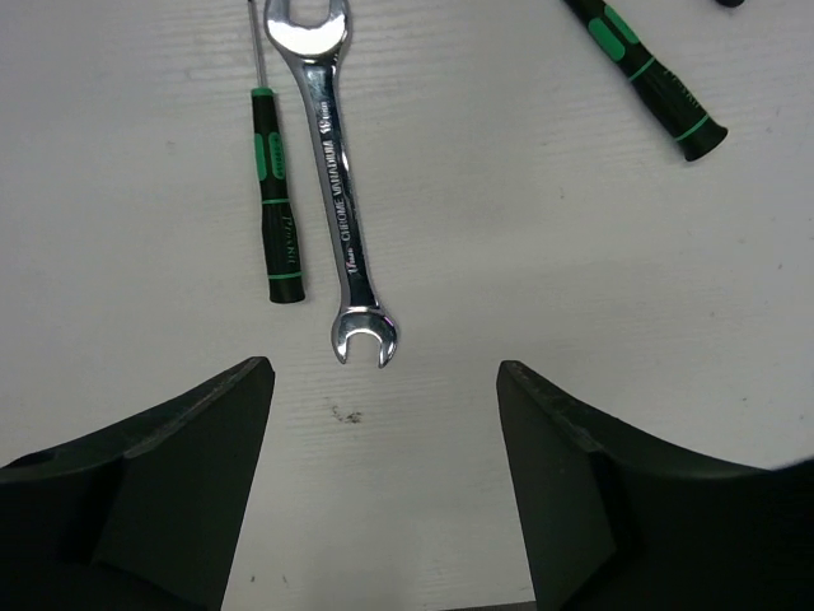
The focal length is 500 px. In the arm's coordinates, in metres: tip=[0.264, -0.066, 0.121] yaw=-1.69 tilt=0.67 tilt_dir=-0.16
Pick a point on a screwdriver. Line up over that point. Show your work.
Screwdriver: at (281, 247)
Spot straight below the gripper: (385, 305)
Error right in the image ≈ -0.047 m
Error up in the image ≈ 0.030 m
Image right, in the arm's axes = (cos(yaw), sin(yaw)) = (cos(-1.69), sin(-1.69)) = (-0.119, -0.993)
Image up, in the arm's axes = (-sin(yaw), cos(yaw)) = (0.993, -0.119)
Move = error right × image right + error up × image up = -0.047 × (-0.119, -0.993) + 0.030 × (0.993, -0.119) = (0.035, 0.043) m
New position = tip + move = (0.264, -0.066) + (0.035, 0.043) = (0.299, -0.023) m
Distance to move = √(0.035² + 0.043²) = 0.055 m
Lined up before the move (within 0.02 m)? 0.055 ≥ 0.02, so no
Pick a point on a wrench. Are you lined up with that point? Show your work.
Wrench: at (312, 51)
Spot straight below the gripper: (385, 305)
Error right in the image ≈ -0.031 m
Error up in the image ≈ 0.115 m
Image right, in the arm's axes = (cos(yaw), sin(yaw)) = (cos(-1.69), sin(-1.69)) = (-0.119, -0.993)
Image up, in the arm's axes = (-sin(yaw), cos(yaw)) = (0.993, -0.119)
Move = error right × image right + error up × image up = -0.031 × (-0.119, -0.993) + 0.115 × (0.993, -0.119) = (0.118, 0.017) m
New position = tip + move = (0.264, -0.066) + (0.118, 0.017) = (0.382, -0.049) m
Distance to move = √(0.118² + 0.017²) = 0.119 m
Lined up (within 0.02 m)? 0.119 ≥ 0.02, so no
